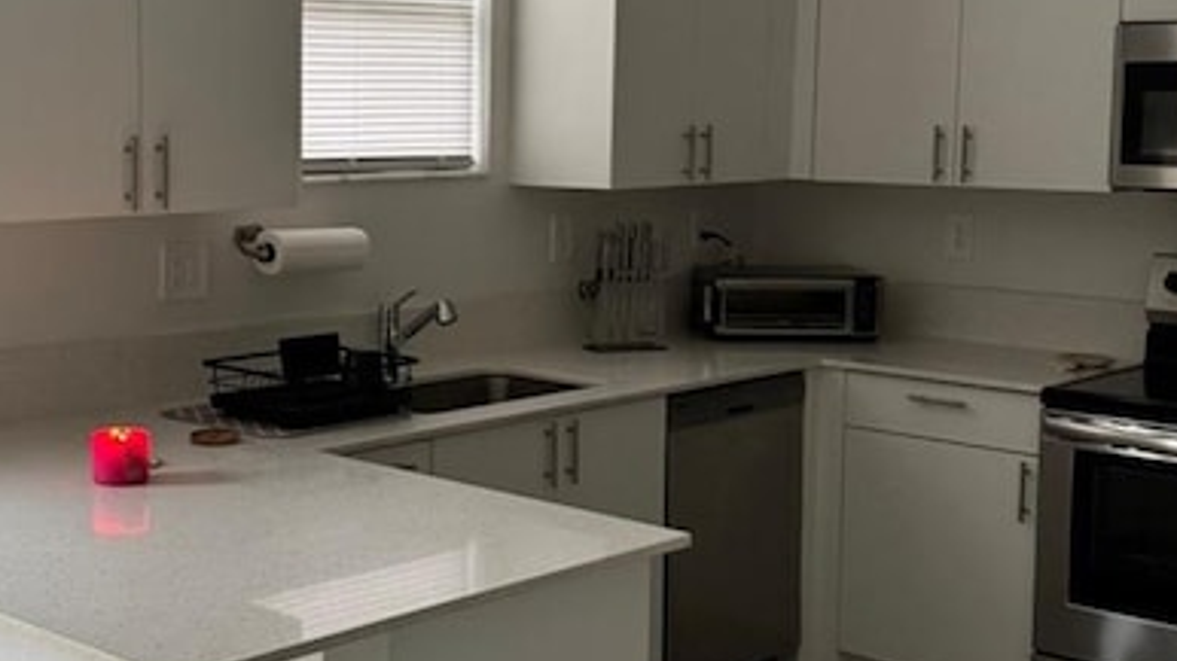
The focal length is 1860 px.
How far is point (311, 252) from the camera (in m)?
4.078
